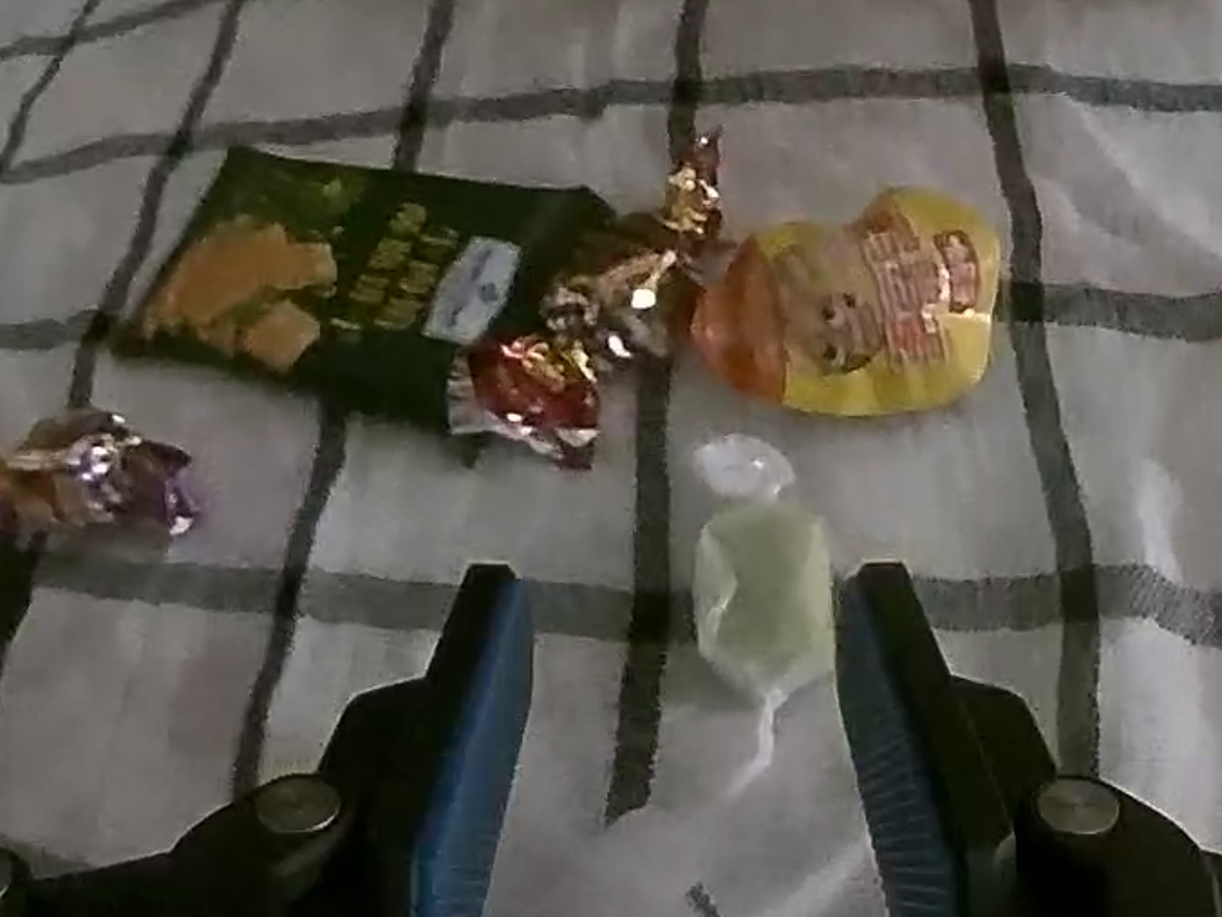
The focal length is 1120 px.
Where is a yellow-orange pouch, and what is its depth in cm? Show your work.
Position in the image: (857, 306)
Edges: (698, 303), (1000, 303)
Size in pixels = 1000 - 698 = 302 px
True size ≈ 4.6 cm
Depth = focal length · true size / size in pixels = 1120 · 4.6 / 302 = 17.1 cm
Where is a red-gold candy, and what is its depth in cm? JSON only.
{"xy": [586, 324], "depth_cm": 16.9}
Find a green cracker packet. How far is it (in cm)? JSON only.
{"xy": [351, 297], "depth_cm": 18.2}
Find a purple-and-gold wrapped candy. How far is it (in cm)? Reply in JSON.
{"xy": [69, 469], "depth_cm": 16.4}
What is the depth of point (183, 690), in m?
0.155
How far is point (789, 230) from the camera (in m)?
0.169
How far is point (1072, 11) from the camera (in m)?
0.211
